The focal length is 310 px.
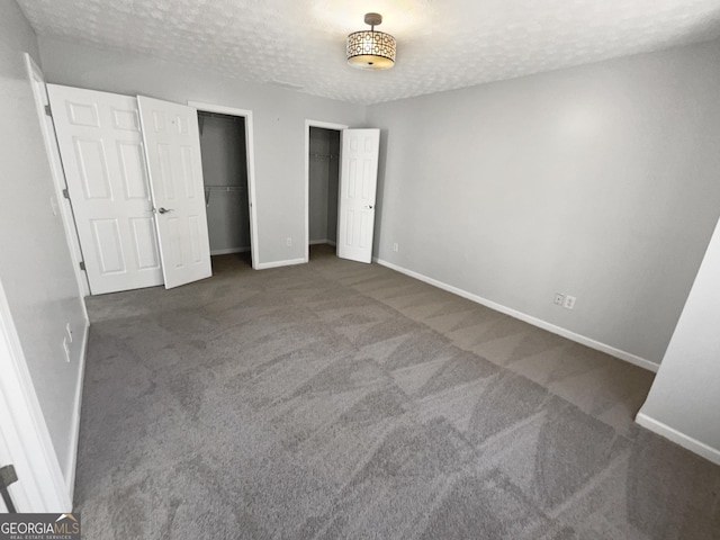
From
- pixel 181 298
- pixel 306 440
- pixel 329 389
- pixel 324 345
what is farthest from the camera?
pixel 181 298

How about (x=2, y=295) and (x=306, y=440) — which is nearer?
(x=2, y=295)

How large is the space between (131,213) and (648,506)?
4.61 meters

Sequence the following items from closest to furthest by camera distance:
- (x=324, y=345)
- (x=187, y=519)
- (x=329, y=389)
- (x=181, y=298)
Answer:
(x=187, y=519) < (x=329, y=389) < (x=324, y=345) < (x=181, y=298)

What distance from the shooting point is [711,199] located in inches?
85.3

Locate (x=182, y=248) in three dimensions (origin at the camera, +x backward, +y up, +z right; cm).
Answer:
(-369, 26, -212)

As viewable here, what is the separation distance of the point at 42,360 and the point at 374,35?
2.65m

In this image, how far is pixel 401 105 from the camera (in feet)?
13.9

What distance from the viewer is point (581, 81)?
2.64 m

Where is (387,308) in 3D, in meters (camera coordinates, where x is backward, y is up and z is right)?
(-3.39, -0.43, 0.30)

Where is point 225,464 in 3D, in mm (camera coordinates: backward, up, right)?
(-1537, -969, -671)

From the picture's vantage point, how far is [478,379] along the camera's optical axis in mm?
2289

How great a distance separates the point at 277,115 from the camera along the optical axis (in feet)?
13.3

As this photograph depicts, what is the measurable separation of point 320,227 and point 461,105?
3381mm

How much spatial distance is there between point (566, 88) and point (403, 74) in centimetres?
151

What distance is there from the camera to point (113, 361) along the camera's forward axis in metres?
2.29

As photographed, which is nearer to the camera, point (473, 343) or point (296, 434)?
point (296, 434)

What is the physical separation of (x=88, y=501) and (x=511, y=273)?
3622 millimetres

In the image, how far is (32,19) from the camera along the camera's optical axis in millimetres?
2354

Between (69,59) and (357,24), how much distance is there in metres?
2.72

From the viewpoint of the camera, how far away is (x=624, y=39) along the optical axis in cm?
214

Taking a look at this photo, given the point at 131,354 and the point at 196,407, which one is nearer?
the point at 196,407

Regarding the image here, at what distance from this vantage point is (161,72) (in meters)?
3.23
